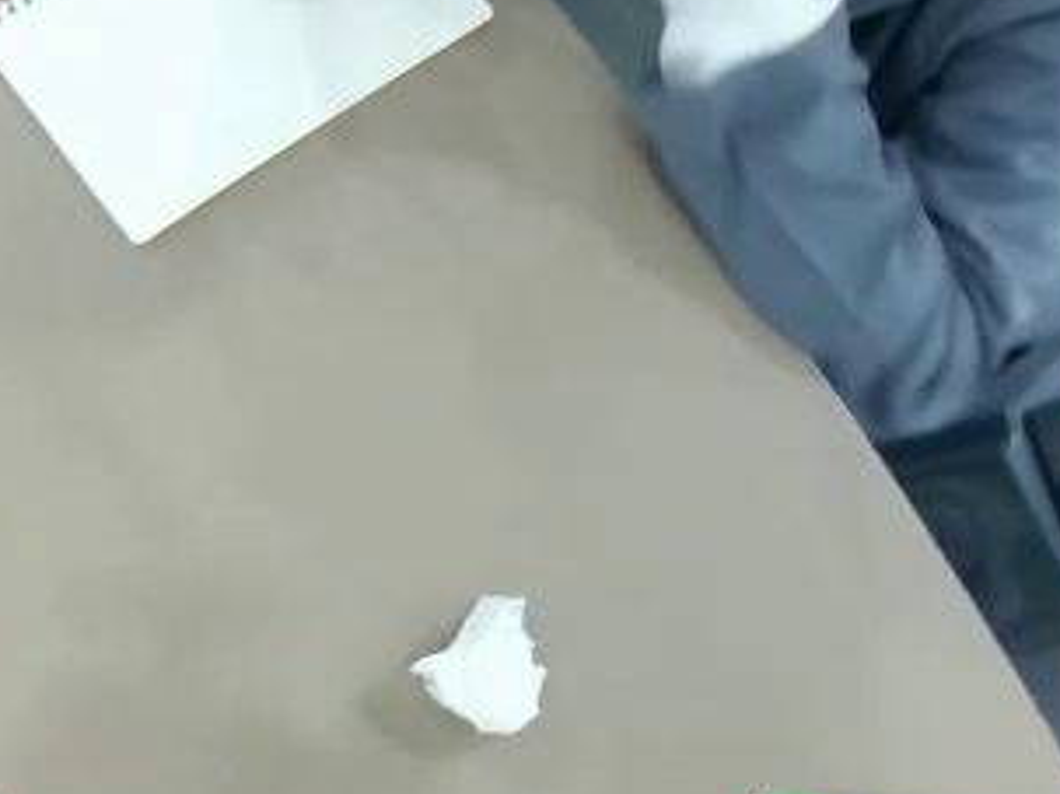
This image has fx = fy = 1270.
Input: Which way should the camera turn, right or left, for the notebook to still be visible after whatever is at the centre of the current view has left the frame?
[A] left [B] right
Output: [A]
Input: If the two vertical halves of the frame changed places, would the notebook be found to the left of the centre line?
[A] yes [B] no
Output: [B]
